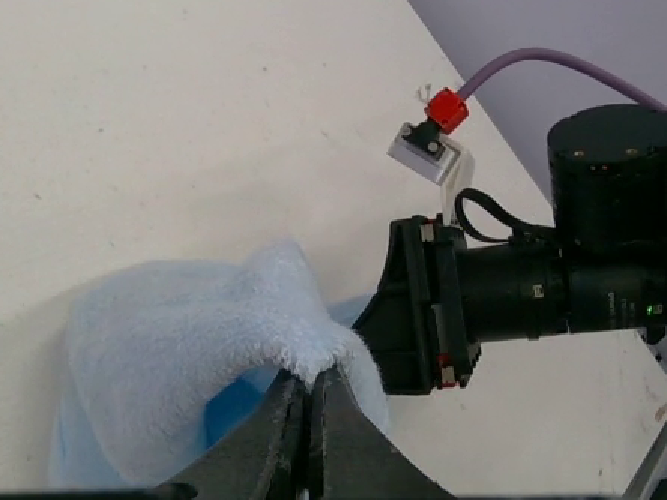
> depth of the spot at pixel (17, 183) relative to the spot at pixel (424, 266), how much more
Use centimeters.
About 5.4 centimetres further away.
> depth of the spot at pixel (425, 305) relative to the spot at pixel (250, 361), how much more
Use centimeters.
About 17.3 centimetres further away.
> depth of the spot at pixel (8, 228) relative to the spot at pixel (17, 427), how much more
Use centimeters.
About 4.7 centimetres further away.
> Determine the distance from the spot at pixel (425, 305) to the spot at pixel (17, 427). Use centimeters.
Roughly 22.8 centimetres in a straight line.
